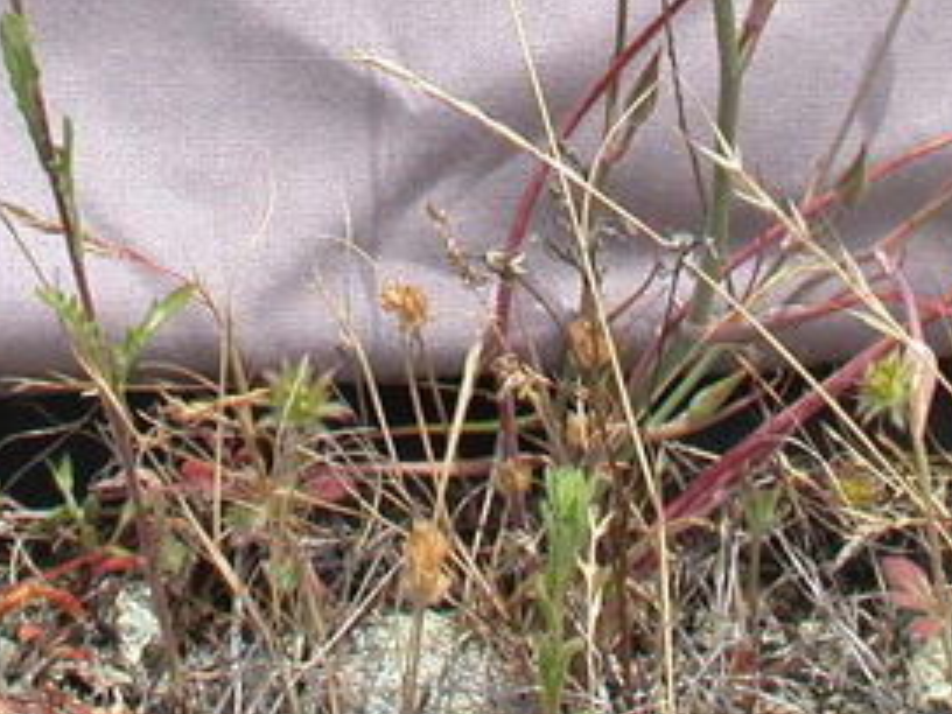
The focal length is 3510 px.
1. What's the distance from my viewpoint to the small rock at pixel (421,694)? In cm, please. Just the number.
43.5
